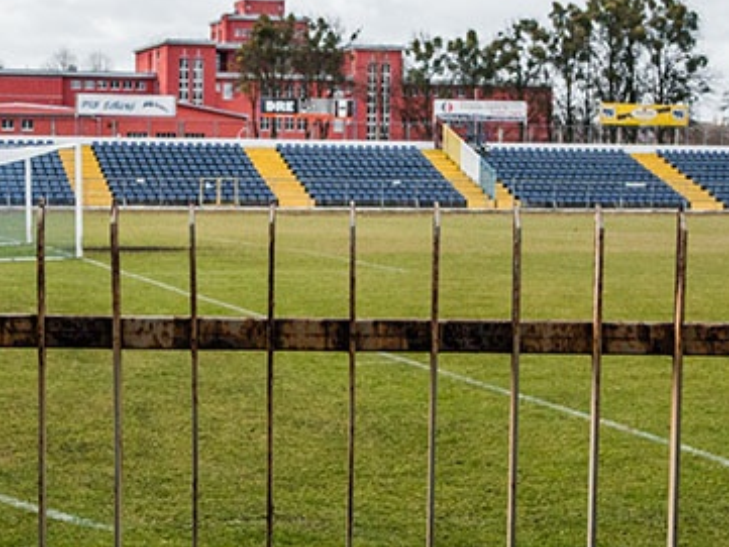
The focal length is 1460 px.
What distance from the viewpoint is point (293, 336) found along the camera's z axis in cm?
314

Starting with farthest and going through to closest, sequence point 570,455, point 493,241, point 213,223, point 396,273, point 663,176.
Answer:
point 663,176 → point 213,223 → point 493,241 → point 396,273 → point 570,455

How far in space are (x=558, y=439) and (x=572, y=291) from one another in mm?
11175

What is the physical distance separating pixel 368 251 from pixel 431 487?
1105 inches

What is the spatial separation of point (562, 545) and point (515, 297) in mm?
4861

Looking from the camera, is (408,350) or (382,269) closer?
(408,350)

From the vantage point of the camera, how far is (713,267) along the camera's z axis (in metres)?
27.5

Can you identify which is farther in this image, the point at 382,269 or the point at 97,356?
the point at 382,269

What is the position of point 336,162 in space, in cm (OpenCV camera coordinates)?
(-128, -494, 6545)

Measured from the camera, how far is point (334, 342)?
10.2ft

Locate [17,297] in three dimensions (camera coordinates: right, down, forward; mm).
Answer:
(-4561, 317, 18993)

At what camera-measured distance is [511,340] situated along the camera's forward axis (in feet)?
10.4

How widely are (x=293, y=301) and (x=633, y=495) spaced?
36.0ft

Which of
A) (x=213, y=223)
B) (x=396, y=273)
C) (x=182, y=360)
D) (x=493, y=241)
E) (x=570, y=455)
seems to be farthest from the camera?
(x=213, y=223)

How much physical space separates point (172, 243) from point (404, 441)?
883 inches

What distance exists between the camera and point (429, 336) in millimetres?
3138

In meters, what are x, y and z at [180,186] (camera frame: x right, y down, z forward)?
(-7.41, -3.50, 58.78)

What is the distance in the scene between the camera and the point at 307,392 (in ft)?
40.8

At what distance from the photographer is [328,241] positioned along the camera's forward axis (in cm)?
3498

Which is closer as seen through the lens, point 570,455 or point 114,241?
point 114,241

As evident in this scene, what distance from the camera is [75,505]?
330 inches

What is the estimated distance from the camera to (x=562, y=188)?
6179 cm

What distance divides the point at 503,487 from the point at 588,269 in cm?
1690
